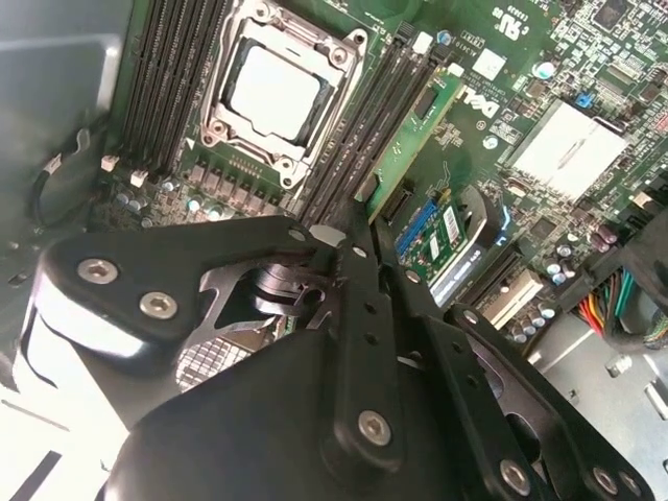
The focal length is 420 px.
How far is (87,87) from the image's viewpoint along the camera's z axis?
0.23 metres

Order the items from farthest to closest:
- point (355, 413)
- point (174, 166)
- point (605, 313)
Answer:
point (174, 166) > point (605, 313) > point (355, 413)

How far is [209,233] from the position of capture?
0.10 meters

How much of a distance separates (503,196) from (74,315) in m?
0.24

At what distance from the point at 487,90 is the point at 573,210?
0.300 feet

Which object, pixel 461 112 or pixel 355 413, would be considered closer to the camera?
pixel 355 413

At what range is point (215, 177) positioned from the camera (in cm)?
26.5

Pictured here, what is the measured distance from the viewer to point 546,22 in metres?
0.20

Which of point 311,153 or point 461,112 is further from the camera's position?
point 311,153

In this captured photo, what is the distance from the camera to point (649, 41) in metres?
0.20

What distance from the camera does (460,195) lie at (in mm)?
233

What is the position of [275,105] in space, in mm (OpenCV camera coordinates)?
(-33, -81, 237)

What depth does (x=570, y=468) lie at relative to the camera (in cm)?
8.5

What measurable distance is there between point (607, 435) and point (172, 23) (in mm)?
323

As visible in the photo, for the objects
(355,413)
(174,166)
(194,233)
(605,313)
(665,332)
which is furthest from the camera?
(174,166)

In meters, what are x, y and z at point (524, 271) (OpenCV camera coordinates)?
(0.127, 0.016, 0.272)

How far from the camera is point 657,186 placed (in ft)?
0.76

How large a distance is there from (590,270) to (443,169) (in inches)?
4.43

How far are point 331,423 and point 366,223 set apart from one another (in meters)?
0.10

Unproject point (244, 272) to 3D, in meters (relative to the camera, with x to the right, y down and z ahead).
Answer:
(-0.024, 0.007, 0.111)

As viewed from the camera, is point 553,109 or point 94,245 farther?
point 553,109

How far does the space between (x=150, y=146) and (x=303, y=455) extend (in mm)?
252

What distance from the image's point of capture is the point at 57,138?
230mm
